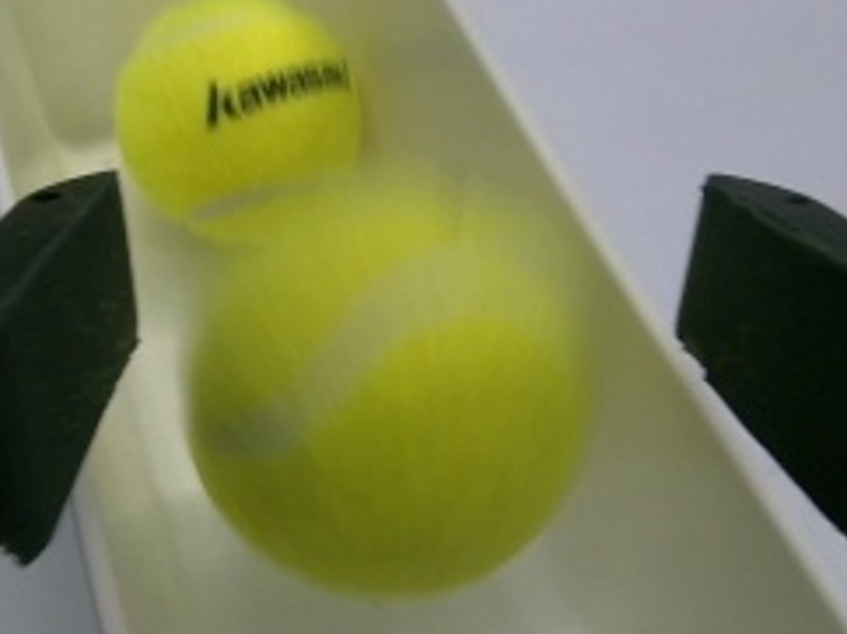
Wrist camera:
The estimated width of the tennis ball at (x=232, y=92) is 6.1 cm.
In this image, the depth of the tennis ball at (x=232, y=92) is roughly 18.1 cm.
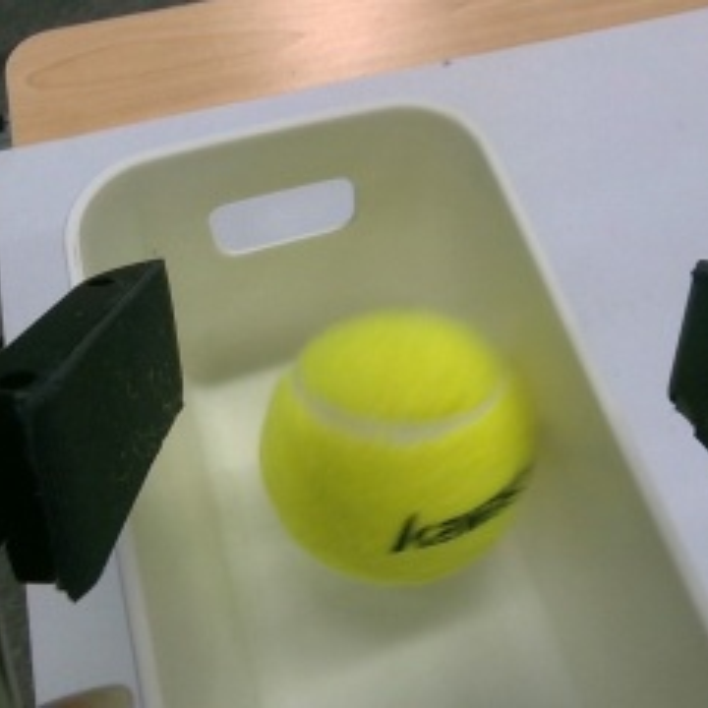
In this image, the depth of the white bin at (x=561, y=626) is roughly 17.3 cm.
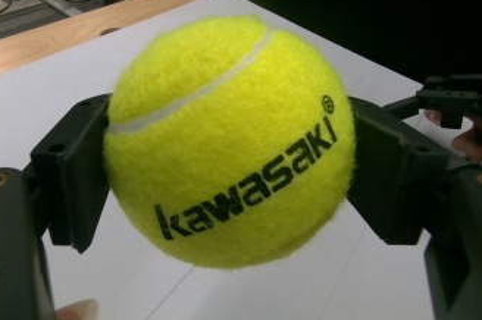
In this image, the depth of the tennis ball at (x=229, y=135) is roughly 5.5 cm.
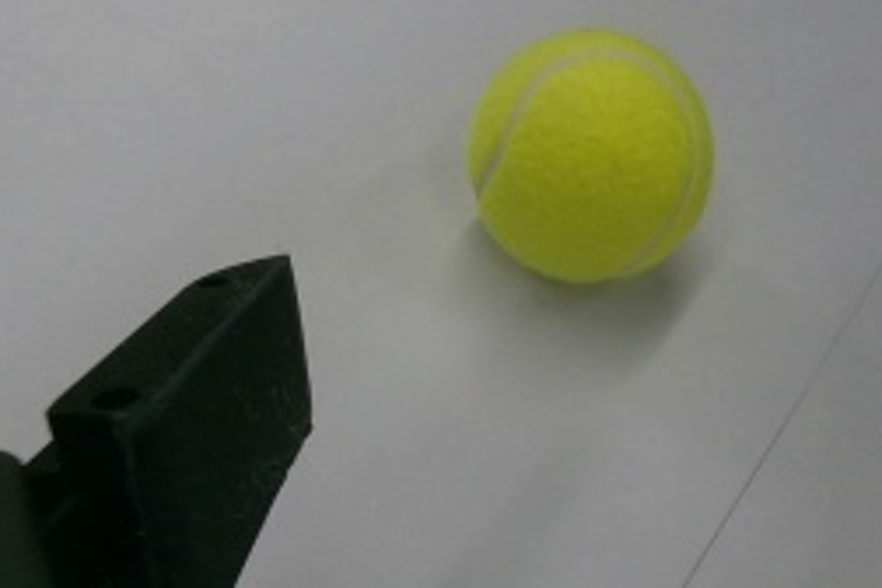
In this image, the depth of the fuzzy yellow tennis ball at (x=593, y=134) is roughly 17.9 cm.
